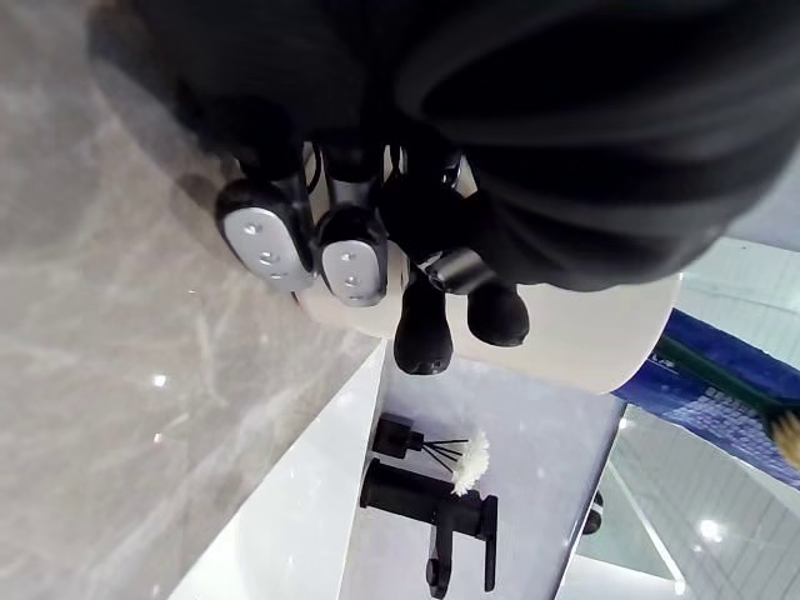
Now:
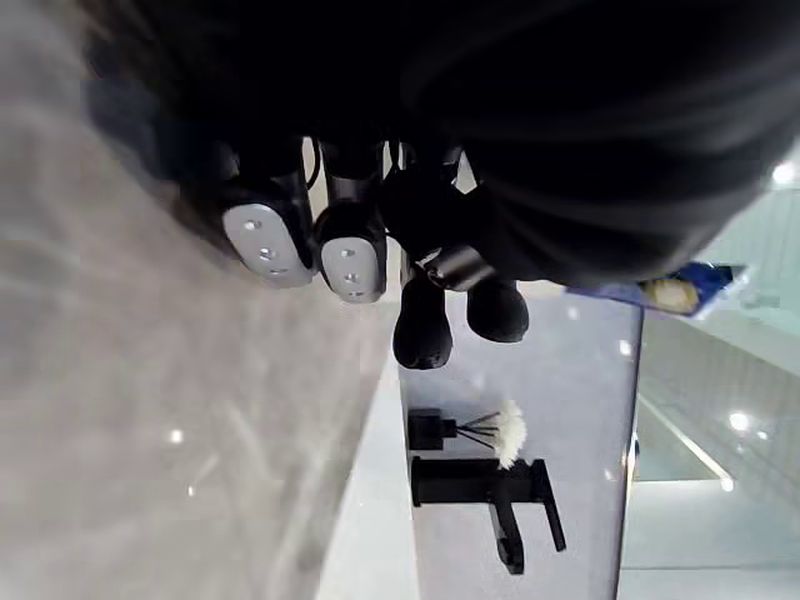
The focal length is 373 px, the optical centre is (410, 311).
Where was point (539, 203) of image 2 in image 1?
on the gripper
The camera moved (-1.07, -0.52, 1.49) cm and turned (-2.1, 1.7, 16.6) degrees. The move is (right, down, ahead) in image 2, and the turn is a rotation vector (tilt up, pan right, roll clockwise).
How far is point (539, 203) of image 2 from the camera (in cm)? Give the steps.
In image 1: it moves with the camera, so can't triangulate
Estimated depth ≈ 5.5 cm
